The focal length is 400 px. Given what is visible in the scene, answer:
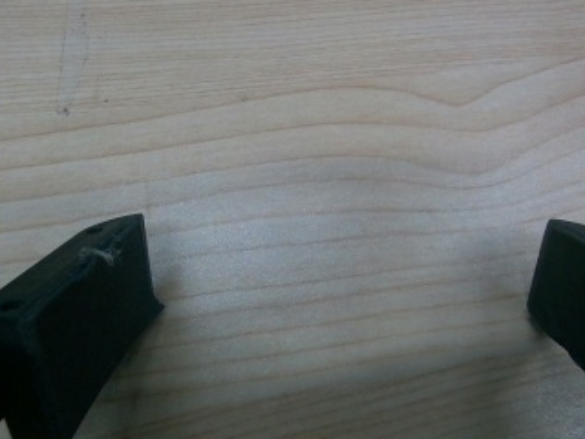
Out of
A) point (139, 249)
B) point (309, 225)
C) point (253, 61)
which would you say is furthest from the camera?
point (253, 61)

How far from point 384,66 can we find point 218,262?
82mm

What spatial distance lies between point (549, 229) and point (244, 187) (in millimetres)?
72

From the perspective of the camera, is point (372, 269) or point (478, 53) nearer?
point (372, 269)

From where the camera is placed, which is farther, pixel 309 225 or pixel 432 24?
pixel 432 24

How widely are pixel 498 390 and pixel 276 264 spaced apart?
57 mm

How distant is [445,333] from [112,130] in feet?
0.346

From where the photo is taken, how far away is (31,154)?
113mm

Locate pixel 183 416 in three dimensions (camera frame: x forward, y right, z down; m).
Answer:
(0.084, -0.023, 0.042)

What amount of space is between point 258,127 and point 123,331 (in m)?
0.067

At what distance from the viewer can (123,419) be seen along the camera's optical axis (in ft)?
0.275

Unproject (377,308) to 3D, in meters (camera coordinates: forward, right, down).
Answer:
(0.093, 0.020, 0.021)

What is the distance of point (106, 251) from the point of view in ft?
0.233

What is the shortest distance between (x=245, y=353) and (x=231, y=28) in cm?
10.6

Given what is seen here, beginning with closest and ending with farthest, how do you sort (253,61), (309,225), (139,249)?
(139,249), (309,225), (253,61)

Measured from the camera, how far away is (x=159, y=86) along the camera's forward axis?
0.123 meters

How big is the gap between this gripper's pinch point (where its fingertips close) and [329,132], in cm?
3.2

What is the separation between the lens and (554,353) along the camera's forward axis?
8.9 cm

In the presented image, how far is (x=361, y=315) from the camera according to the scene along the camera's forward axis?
0.304 ft

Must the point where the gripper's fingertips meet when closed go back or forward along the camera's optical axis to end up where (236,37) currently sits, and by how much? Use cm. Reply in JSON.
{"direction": "forward", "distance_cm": 2.0}

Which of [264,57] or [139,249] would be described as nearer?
[139,249]

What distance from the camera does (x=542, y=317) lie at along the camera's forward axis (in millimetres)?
88

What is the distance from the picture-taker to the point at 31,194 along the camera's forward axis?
10.7 centimetres

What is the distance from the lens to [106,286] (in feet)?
0.231

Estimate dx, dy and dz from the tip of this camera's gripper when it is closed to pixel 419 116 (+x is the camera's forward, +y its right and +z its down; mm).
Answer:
(5, 25, -37)

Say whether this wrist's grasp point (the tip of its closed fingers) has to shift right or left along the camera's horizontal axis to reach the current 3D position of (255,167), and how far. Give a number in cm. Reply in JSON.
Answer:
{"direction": "left", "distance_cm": 2.4}

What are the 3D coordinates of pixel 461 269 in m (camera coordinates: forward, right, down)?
(0.097, 0.042, 0.012)
